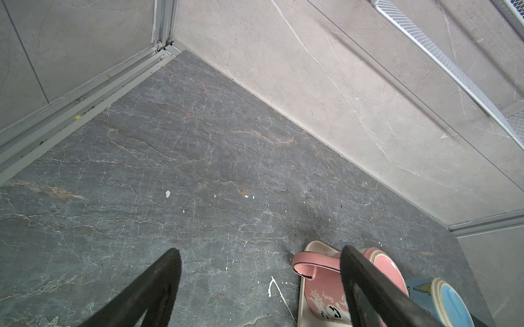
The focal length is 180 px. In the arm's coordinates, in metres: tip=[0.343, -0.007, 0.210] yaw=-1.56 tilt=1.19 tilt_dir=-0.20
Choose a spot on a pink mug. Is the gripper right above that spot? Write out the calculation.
Pink mug: pixel (332, 300)
Going straight down, the gripper lands at: (187, 291)
Error right in the picture ≈ 0.188 m
Error up in the picture ≈ -0.009 m
Picture right, in the arm's axes = (cos(yaw), sin(yaw)) = (cos(-1.56), sin(-1.56)) = (0.011, -1.000)
Picture up, in the arm's axes = (-sin(yaw), cos(yaw)) = (1.000, 0.011)
Move = error right × picture right + error up × picture up = 0.188 × (0.011, -1.000) + (-0.009) × (1.000, 0.011) = (-0.007, -0.188) m
Goal = tip + move = (0.343, -0.007) + (-0.007, -0.188) = (0.336, -0.195) m
Distance to move = √((-0.007)² + (-0.188)²) = 0.188 m
Lined up (within 0.02 m)? 0.188 ≥ 0.02, so no
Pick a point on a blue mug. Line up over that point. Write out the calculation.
Blue mug: pixel (437, 291)
Going straight down, the gripper lands at: (187, 291)
Error right in the picture ≈ 0.264 m
Error up in the picture ≈ -0.003 m
Picture right, in the arm's axes = (cos(yaw), sin(yaw)) = (cos(-1.56), sin(-1.56)) = (0.011, -1.000)
Picture up, in the arm's axes = (-sin(yaw), cos(yaw)) = (1.000, 0.011)
Move = error right × picture right + error up × picture up = 0.264 × (0.011, -1.000) + (-0.003) × (1.000, 0.011) = (0.000, -0.264) m
Goal = tip + move = (0.343, -0.007) + (0.000, -0.264) = (0.343, -0.271) m
Distance to move = √(0.000² + (-0.264)²) = 0.264 m
Lined up to begin with (within 0.02 m)? 0.264 ≥ 0.02, so no
